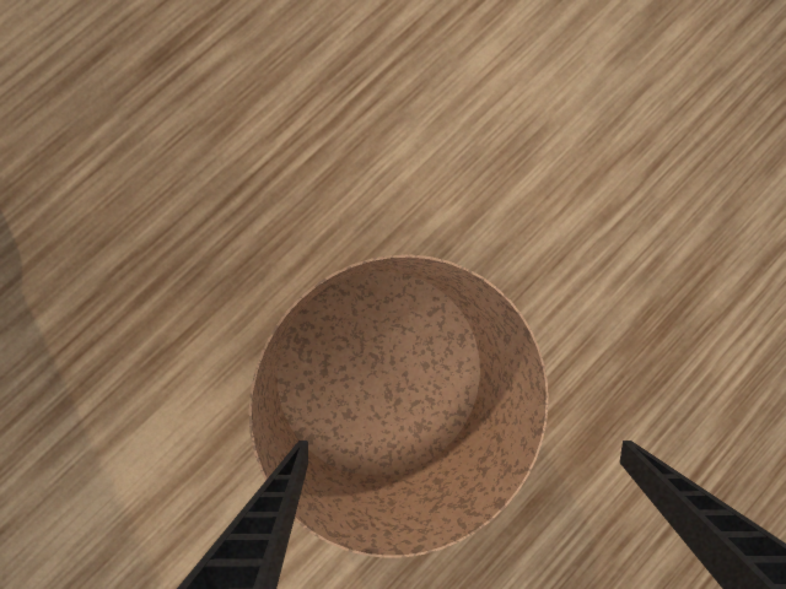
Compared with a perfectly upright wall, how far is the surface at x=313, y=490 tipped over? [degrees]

3

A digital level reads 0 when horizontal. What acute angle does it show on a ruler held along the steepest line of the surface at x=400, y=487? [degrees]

86

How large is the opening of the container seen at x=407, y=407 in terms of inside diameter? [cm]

12.0

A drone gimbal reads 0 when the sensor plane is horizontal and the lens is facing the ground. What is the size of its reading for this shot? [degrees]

10

